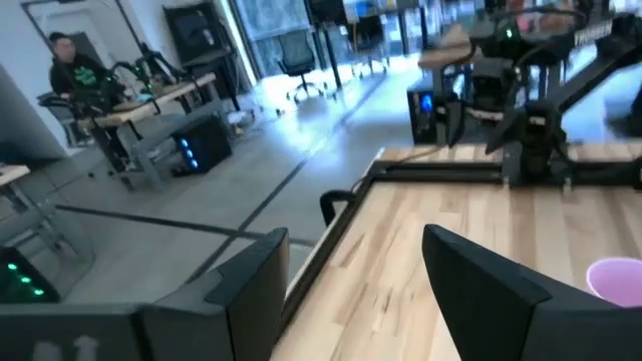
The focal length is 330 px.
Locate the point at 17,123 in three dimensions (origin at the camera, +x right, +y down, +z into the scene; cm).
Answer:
(-436.5, -85.3, 457.7)

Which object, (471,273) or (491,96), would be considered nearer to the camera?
(471,273)

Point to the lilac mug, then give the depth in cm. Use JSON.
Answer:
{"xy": [617, 279], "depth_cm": 39.2}

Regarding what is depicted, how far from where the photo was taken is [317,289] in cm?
59.8

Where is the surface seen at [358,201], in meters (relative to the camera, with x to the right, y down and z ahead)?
(0.083, 0.042, 0.789)

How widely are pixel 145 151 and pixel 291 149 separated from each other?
1396mm

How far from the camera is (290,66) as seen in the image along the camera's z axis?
189.33 inches

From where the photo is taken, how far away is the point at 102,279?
2232mm

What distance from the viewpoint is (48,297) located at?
2099mm

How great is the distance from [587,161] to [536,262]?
0.31 meters

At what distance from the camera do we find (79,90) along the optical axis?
3045 mm

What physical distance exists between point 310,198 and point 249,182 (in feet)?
2.52

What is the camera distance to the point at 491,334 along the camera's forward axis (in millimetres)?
70

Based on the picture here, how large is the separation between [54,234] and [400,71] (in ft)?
14.60

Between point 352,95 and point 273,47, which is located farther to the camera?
point 273,47

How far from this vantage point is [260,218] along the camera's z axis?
2.40 metres

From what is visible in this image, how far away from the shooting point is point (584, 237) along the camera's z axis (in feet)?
1.79

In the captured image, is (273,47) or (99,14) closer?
(99,14)
